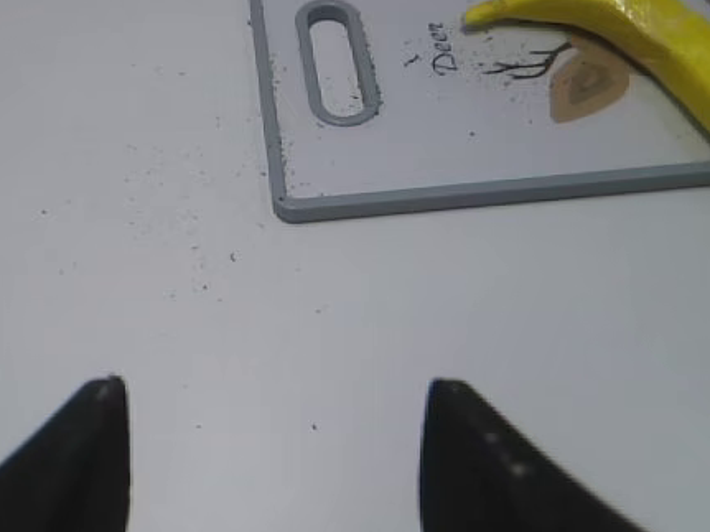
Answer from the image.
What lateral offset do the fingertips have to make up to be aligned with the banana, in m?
right by 0.188 m
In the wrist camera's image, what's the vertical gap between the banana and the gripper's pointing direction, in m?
up by 0.030 m
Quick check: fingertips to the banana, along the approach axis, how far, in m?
0.374 m
